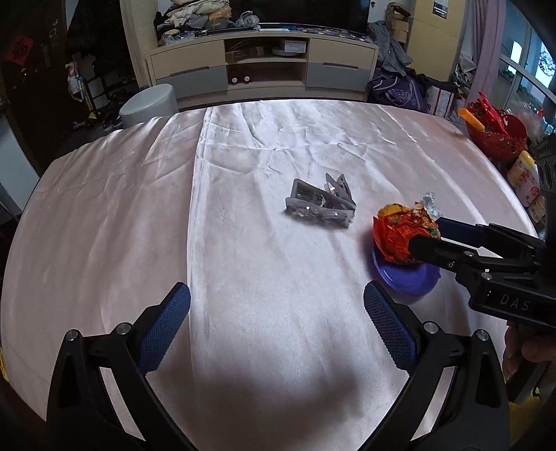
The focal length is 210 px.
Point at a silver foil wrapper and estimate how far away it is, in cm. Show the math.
Position in the image: (319, 207)
Edge pixels: (291, 188), (355, 203)
Span in pixels = √((355 - 291)² + (203 - 188)²) = 66 px
Physical span ≈ 5.8 cm
Distance from the camera = focal length × physical span / span in pixels = 210 × 5.8 / 66 = 18.5 cm
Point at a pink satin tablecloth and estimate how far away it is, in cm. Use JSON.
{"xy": [243, 270], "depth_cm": 17.0}
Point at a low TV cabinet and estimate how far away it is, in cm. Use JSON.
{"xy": [263, 69], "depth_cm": 119.9}
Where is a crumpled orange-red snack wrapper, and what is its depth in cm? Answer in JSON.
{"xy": [396, 232], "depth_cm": 15.6}
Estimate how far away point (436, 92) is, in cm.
104.9
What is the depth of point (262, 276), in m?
0.17
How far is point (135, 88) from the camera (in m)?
1.15
